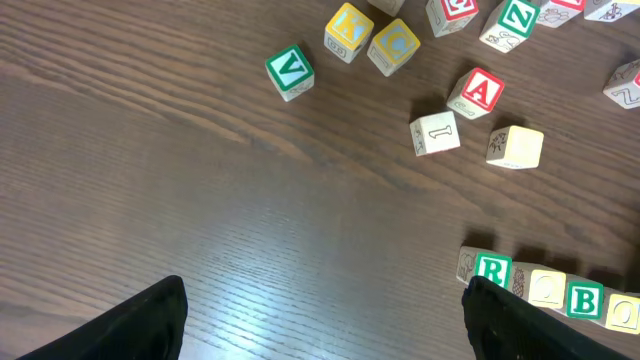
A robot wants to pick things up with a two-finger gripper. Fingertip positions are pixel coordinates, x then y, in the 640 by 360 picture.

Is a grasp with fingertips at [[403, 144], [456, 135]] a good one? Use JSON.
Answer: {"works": true}

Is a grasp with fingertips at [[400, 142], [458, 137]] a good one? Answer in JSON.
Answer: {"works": true}

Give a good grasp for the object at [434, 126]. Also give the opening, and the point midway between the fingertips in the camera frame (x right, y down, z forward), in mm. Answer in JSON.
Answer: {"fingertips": [[417, 111], [441, 161]], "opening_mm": 49, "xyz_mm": [95, -39, 287]}

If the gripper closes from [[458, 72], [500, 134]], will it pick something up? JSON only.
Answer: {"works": false, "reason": "blocked"}

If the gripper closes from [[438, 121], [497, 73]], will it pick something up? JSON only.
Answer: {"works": false, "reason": "blocked"}

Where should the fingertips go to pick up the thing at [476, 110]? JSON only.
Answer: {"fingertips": [[442, 83], [493, 111]]}

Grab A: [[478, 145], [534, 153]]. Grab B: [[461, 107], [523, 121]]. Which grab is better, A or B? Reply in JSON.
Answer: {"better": "A", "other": "slips"}

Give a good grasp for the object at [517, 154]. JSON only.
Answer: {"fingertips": [[466, 144], [546, 150]]}

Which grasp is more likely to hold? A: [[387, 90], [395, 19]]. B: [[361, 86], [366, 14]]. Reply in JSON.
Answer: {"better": "A", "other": "slips"}

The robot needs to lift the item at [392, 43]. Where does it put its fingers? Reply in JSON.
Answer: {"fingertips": [[384, 7], [384, 101]]}

